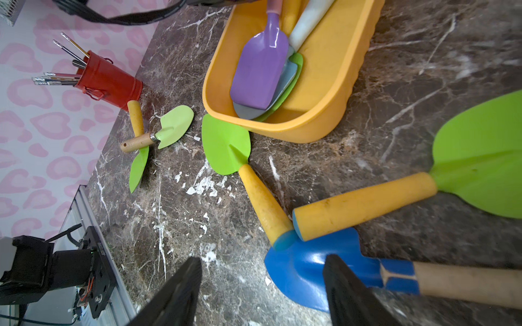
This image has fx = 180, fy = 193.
hey which is nearer the gripper tips, the bright green shovel at (466,155) or the purple shovel at (263,55)? Answer in a sentence. -> That's the bright green shovel.
